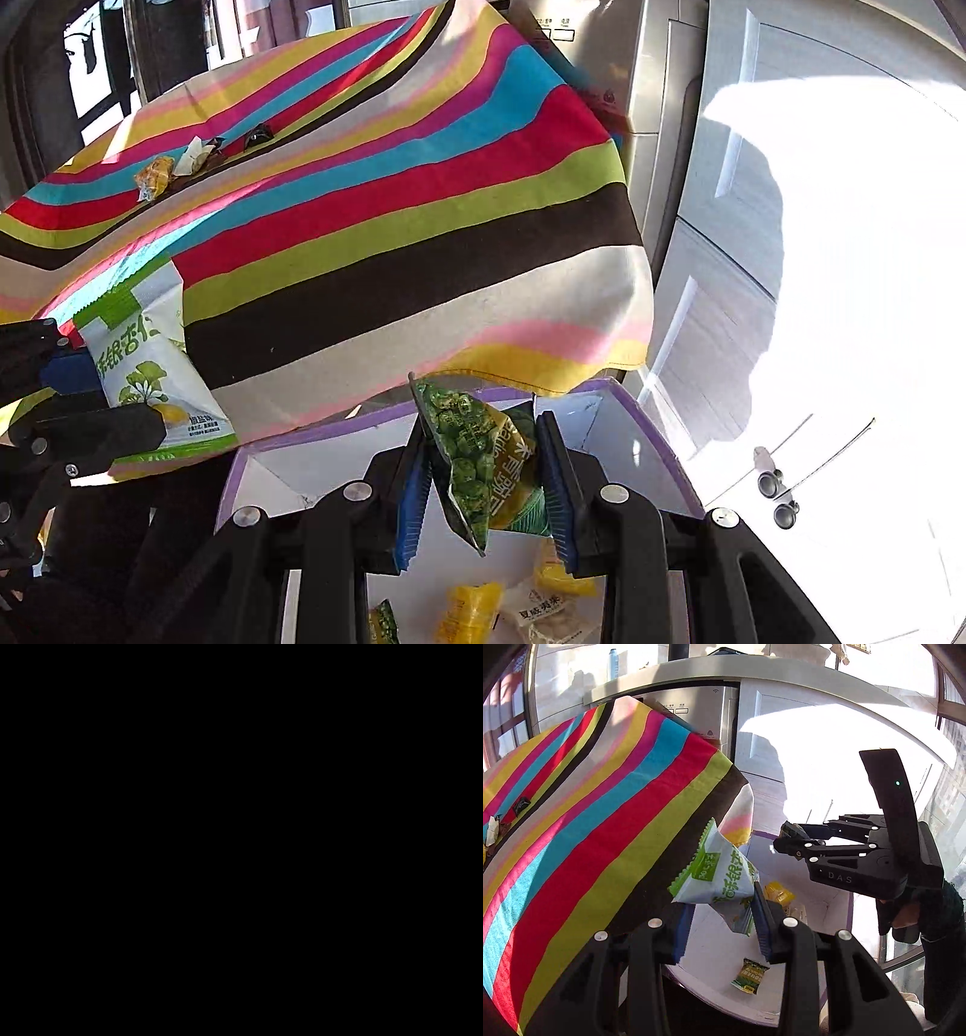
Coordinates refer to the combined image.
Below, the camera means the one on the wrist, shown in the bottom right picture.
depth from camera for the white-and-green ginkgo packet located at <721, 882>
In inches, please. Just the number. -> 3.9
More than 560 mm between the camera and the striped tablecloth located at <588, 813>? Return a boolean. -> False
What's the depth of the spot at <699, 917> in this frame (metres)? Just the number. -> 0.331
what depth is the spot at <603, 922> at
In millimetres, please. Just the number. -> 121
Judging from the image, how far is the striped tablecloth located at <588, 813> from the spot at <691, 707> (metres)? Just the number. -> 0.287
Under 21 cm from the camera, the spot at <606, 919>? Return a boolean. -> True
